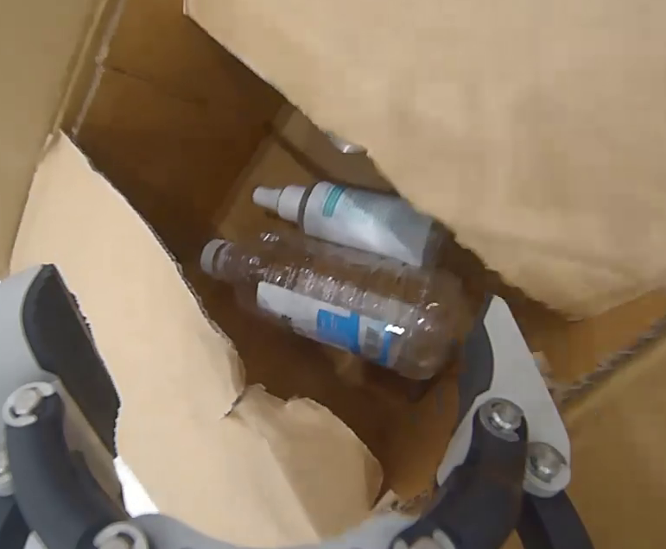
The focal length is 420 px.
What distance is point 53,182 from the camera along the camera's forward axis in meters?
0.21

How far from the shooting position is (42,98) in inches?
7.99

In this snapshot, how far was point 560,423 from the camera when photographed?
9.1 centimetres

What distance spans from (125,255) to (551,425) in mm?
176

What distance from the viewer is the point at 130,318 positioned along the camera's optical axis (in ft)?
0.61

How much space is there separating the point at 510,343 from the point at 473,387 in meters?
0.01

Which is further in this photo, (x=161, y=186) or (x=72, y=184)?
(x=161, y=186)

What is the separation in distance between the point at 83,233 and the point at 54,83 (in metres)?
0.08

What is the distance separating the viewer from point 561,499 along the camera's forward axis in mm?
84

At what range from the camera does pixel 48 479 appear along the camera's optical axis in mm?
64

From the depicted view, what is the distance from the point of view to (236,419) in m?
0.17

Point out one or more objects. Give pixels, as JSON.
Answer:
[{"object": "clear plastic bottle", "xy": [343, 310]}, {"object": "teal label", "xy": [361, 219]}]

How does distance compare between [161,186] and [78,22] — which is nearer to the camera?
[78,22]

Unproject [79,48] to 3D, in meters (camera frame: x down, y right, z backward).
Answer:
(-0.120, -0.133, -0.199)

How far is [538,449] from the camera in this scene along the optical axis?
87mm

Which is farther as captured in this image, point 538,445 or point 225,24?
point 225,24

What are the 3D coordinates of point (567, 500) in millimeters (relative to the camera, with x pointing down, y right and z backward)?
(44, 46, -84)

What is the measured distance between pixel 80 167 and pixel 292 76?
0.391 feet
